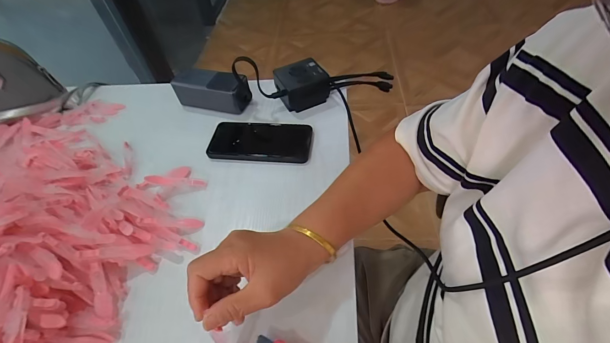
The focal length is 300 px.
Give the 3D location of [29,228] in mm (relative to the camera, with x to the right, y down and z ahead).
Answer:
(-322, 67, 350)

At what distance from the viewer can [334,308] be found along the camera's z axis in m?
0.315

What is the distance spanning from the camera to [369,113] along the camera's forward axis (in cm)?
179.0

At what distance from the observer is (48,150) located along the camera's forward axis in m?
0.438

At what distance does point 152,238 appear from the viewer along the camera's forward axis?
0.364 metres

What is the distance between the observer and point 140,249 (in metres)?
0.352

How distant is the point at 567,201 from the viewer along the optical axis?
0.198m

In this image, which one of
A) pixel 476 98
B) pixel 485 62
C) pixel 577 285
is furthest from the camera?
pixel 485 62

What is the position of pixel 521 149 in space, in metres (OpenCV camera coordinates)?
(0.172, -0.018, 0.237)

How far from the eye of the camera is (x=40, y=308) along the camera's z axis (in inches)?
11.66

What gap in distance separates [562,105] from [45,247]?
498 millimetres

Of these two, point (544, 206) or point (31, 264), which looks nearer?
point (544, 206)

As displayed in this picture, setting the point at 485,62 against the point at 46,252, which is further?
the point at 485,62

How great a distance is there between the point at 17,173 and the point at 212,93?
28.8cm

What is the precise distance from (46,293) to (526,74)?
487 millimetres

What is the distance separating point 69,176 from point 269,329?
354 mm

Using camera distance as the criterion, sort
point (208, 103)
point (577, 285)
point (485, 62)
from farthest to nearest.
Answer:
1. point (485, 62)
2. point (208, 103)
3. point (577, 285)

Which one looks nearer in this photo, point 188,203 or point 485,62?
point 188,203

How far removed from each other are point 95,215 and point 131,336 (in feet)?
0.499

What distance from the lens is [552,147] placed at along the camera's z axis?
0.202 metres

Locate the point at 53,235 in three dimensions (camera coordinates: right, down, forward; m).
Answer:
(-0.294, 0.075, 0.349)

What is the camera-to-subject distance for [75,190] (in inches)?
16.34

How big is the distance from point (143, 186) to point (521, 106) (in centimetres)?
45.0
